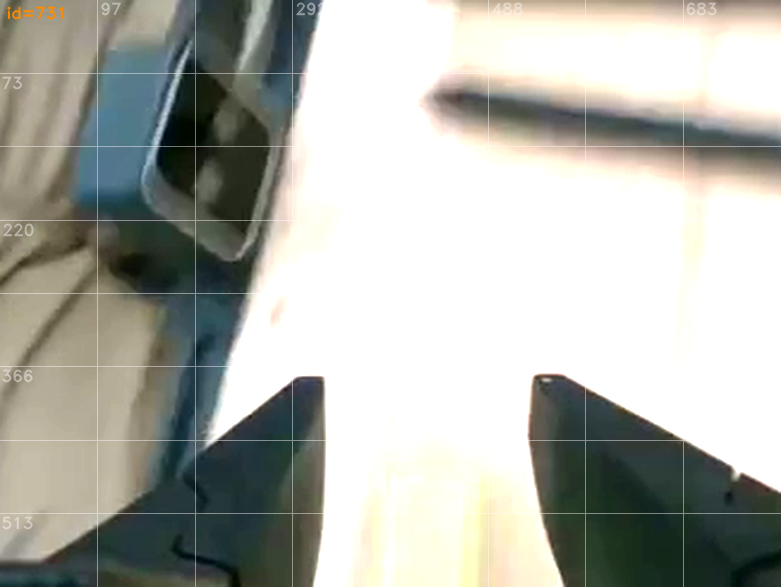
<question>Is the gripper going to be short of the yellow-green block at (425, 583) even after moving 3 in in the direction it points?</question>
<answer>No</answer>
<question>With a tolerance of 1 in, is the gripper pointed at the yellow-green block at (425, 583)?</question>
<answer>No</answer>
